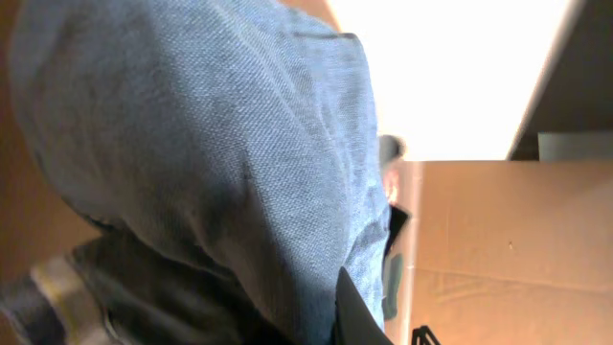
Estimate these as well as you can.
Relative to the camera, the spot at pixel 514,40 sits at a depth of 23.2 inches.
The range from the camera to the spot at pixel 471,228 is 43.3 inches.
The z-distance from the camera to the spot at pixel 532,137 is 41.6 inches.
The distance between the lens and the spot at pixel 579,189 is 39.4 inches.
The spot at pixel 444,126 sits 37.5 inches from the camera.
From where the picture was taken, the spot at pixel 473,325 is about 39.6 inches away.
